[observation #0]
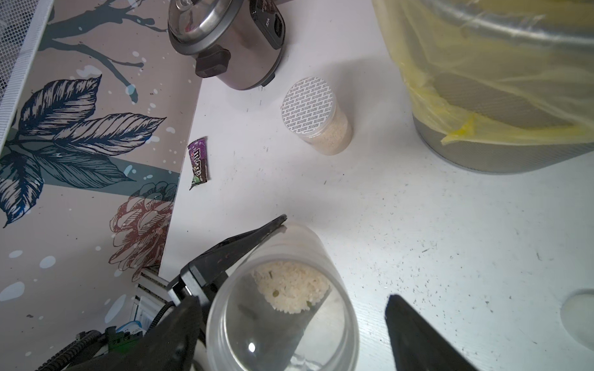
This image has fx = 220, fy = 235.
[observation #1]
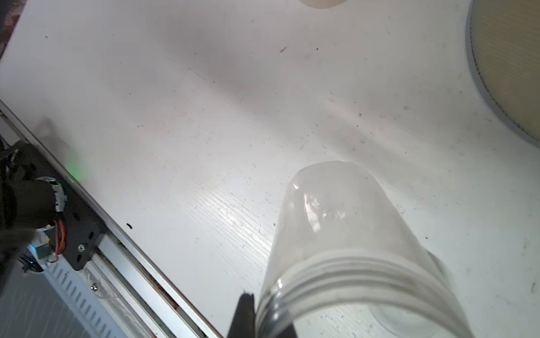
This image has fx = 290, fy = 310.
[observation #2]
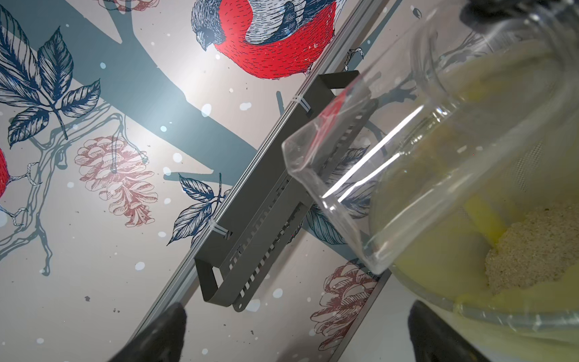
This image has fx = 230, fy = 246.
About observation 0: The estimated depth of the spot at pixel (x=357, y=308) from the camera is 36.0 centimetres.
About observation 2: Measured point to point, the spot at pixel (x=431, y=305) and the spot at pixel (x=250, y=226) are 31.8 centimetres apart.
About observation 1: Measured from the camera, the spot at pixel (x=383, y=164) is 28.1 centimetres away.
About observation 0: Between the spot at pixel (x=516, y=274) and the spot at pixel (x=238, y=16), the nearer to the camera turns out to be the spot at pixel (x=516, y=274).
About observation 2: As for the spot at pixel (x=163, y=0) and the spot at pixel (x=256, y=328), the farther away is the spot at pixel (x=256, y=328).
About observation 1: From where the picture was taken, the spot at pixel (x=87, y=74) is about 39.7 centimetres away.
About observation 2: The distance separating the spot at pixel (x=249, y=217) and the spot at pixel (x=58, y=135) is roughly 35.1 centimetres.
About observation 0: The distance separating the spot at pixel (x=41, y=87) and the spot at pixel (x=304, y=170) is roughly 54.4 centimetres.
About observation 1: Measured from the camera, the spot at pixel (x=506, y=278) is 25.4 centimetres away.
